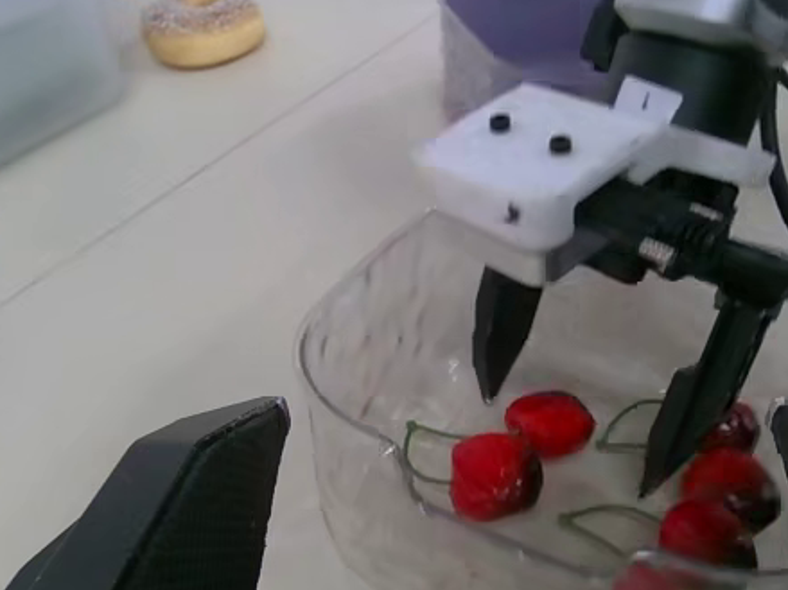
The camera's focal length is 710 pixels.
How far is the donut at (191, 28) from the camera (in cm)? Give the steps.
Physical size ≈ 8.3 cm
Edge pixels: (148, 43), (257, 7)
Apparent size = sqrt((257 - 148)^2 + (43 - 7)^2) = 115 px
Distance = focal length * physical size / apparent size = 710 * 8.3 / 115 = 51.2 cm
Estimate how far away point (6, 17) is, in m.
0.382
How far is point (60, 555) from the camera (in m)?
0.061
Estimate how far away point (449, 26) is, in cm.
38.5
